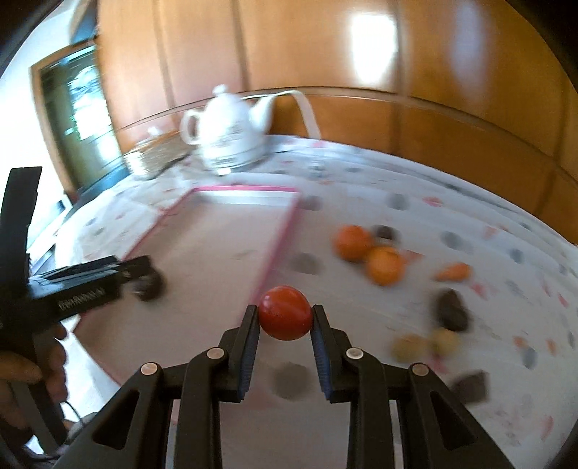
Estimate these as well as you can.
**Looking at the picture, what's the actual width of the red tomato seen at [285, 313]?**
I'd estimate 0.027m.

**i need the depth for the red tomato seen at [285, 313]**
Its depth is about 0.104m.

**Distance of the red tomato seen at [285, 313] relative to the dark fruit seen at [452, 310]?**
~0.160m

